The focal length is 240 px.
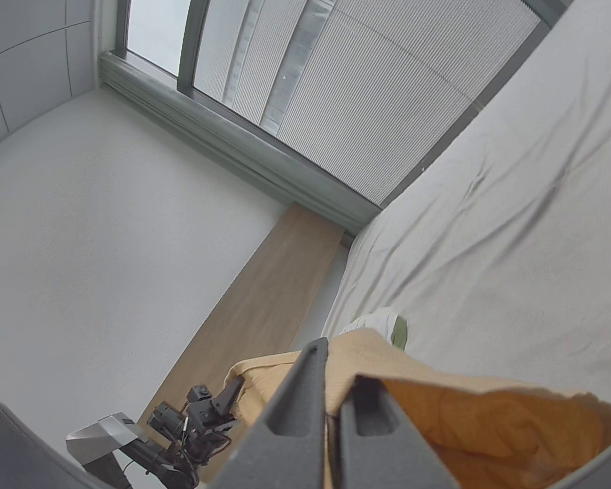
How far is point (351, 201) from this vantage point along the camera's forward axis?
1423mm

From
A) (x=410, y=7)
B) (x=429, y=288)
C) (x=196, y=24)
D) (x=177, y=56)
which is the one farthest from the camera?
(x=177, y=56)

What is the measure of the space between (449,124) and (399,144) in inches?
11.14

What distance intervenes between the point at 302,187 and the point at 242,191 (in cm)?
42.4

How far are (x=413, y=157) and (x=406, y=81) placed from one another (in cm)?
39.3

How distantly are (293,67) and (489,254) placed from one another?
4.193 feet

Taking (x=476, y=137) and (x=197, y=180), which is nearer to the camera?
(x=476, y=137)

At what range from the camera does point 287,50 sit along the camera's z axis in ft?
3.455

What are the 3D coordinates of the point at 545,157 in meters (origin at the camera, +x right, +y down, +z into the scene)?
(0.517, -0.174, 0.354)

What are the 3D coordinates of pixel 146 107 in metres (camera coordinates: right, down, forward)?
(-1.200, -0.963, 1.458)

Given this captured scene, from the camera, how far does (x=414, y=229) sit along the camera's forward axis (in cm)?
83.5

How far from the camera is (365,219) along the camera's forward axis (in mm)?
1459

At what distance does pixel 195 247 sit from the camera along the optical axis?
1.262 meters

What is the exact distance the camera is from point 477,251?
468 millimetres

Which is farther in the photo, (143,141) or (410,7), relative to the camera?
(143,141)

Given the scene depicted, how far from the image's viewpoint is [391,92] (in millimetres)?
991

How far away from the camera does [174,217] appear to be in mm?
1305

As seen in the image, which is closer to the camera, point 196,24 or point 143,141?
point 196,24

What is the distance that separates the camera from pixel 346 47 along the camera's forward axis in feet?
3.049

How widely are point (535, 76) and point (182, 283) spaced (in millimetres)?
1658

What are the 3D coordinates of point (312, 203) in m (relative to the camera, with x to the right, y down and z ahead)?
(0.040, -0.256, 1.513)

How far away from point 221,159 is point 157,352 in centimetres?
122.5

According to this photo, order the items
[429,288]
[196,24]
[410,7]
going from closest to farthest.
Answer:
1. [429,288]
2. [410,7]
3. [196,24]
